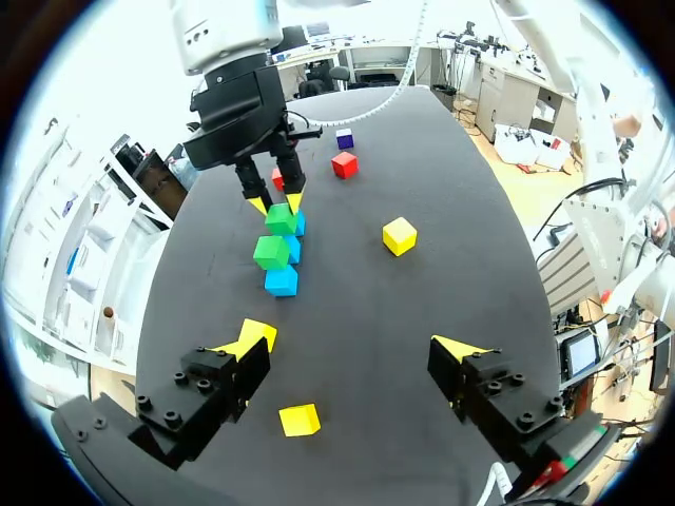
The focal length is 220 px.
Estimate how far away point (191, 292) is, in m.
0.297
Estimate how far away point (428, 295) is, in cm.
24.4
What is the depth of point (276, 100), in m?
0.148
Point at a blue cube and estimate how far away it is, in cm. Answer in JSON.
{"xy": [280, 281], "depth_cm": 24.8}
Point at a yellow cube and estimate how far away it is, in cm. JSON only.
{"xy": [299, 419], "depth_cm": 17.2}
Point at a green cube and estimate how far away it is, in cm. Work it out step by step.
Pixel: (272, 250)
Opposite edges: (271, 236), (271, 269)
Size in pixels = 269 - 236 = 33 px
Actual size ~ 3.7 cm
Distance = focal length * actual size / size in pixels = 220 * 3.7 / 33 = 24.7 cm
